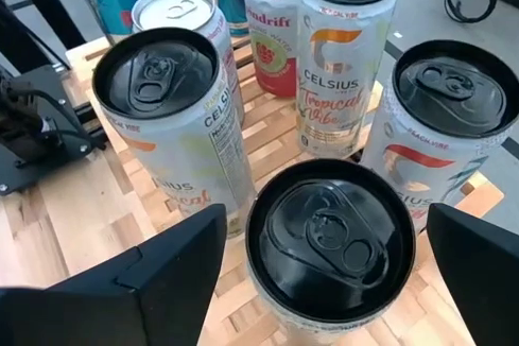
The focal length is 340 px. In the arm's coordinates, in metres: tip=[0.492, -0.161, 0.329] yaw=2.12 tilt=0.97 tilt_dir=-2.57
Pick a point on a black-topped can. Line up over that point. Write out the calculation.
Black-topped can: pixel (328, 234)
Going straight down, the gripper lands at: (330, 215)
Offset right in the picture ≈ -0.001 m
Offset up in the picture ≈ -0.005 m
Picture right, in the arm's axes = (cos(yaw), sin(yaw)) = (cos(2.12), sin(2.12)) = (-0.522, 0.853)
Picture up, in the arm's axes = (-sin(yaw), cos(yaw)) = (-0.853, -0.522)
Move = offset right · picture right + offset up · picture up = -0.001 · (-0.522, 0.853) + (-0.005) · (-0.853, -0.522) = (0.005, 0.002) m
Goal = tip + move = (0.492, -0.161) + (0.005, 0.002) = (0.497, -0.159) m
Length of the move = √(0.005² + 0.002²) = 0.005 m
Lined up before the move (within 0.02 m)? 0.005 < 0.02, so yes
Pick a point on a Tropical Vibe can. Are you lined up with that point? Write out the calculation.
Tropical Vibe can: pixel (344, 53)
Going straight down, the gripper lands at: (330, 215)
Offset right in the picture ≈ 0.015 m
Offset up in the picture ≈ 0.115 m
Picture right, in the arm's axes = (cos(yaw), sin(yaw)) = (cos(2.12), sin(2.12)) = (-0.522, 0.853)
Picture up, in the arm's axes = (-sin(yaw), cos(yaw)) = (-0.853, -0.522)
Move = offset right · picture right + offset up · picture up = 0.015 · (-0.522, 0.853) + 0.115 · (-0.853, -0.522) = (-0.106, -0.047) m
Goal = tip + move = (0.492, -0.161) + (-0.106, -0.047) = (0.386, -0.208) m
Length of the move = √((-0.106)² + (-0.047)²) = 0.116 m
Lined up (within 0.02 m)? 0.116 ≥ 0.02, so no
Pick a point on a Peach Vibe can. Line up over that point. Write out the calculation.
Peach Vibe can: pixel (445, 135)
Going straight down, the gripper lands at: (330, 215)
Offset right in the picture ≈ 0.047 m
Offset up in the picture ≈ 0.037 m
Picture right, in the arm's axes = (cos(yaw), sin(yaw)) = (cos(2.12), sin(2.12)) = (-0.522, 0.853)
Picture up, in the arm's axes = (-sin(yaw), cos(yaw)) = (-0.853, -0.522)
Move = offset right · picture right + offset up · picture up = 0.047 · (-0.522, 0.853) + 0.037 · (-0.853, -0.522) = (-0.056, 0.021) m
Goal = tip + move = (0.492, -0.161) + (-0.056, 0.021) = (0.436, -0.140) m
Length of the move = √((-0.056)² + 0.021²) = 0.060 m
Lined up before the move (within 0.02 m)? 0.060 ≥ 0.02, so no
